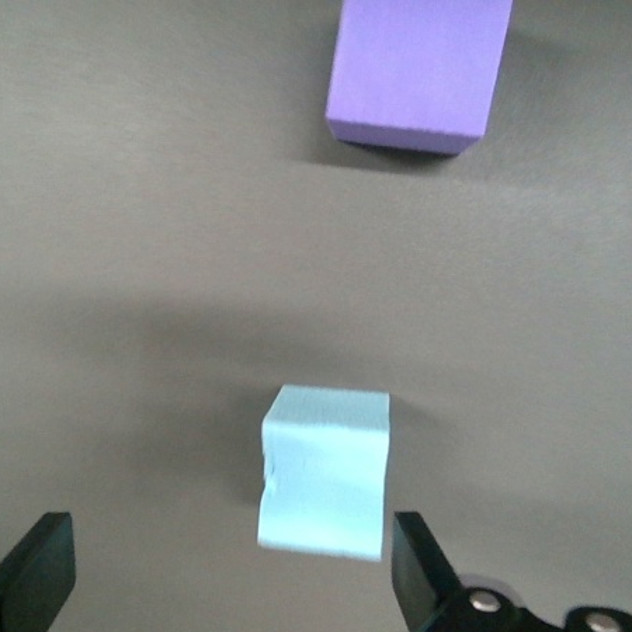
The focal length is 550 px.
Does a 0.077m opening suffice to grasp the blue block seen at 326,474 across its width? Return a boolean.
true
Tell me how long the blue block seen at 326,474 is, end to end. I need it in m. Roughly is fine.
0.08m
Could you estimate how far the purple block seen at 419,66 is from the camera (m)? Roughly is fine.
0.21m
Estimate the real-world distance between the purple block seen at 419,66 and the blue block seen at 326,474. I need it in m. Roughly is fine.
0.17m
